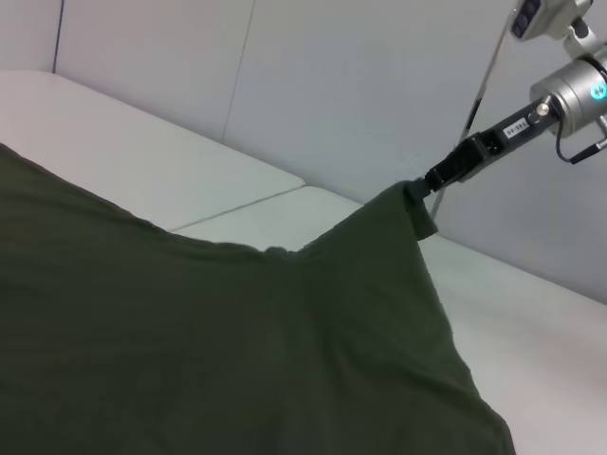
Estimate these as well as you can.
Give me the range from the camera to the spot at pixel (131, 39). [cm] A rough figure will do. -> around 98 centimetres
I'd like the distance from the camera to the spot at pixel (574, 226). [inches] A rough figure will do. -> around 30 inches
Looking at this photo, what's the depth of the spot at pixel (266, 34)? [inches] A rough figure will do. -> around 35 inches
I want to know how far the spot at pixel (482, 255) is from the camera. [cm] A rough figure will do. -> around 82 centimetres
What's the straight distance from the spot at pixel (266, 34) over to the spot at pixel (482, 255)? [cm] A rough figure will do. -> around 46 centimetres
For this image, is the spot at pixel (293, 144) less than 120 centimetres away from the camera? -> yes
